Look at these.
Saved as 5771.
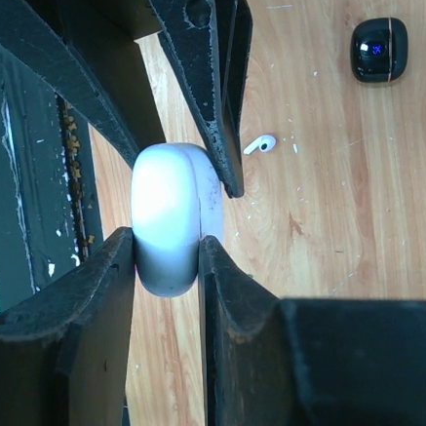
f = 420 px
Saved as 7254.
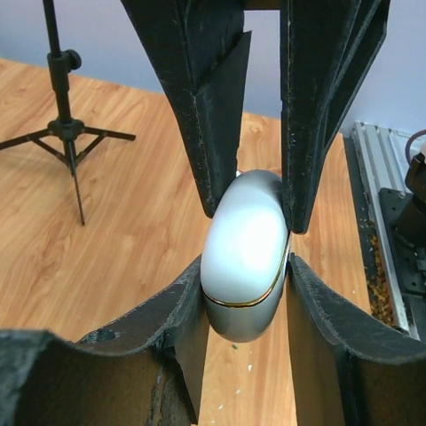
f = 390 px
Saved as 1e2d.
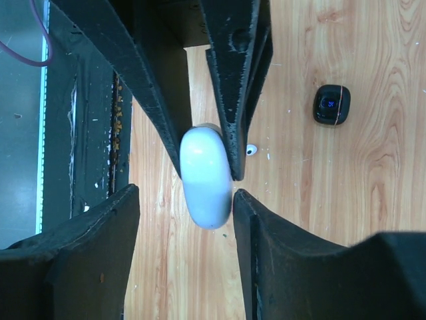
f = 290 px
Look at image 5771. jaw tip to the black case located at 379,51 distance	29.3 cm.
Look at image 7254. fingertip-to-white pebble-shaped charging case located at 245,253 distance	4.4 cm.
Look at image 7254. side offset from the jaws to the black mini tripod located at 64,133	23.1 cm to the left.
